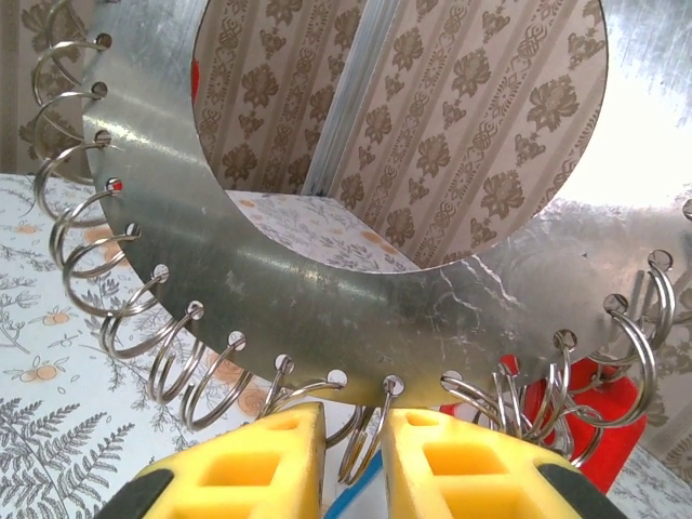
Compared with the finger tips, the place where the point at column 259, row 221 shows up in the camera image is higher.
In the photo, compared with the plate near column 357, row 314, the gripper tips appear lower.
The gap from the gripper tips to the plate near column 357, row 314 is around 2.4 cm.
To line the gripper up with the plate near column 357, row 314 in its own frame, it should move 0.1 cm to the right and 2.3 cm up.
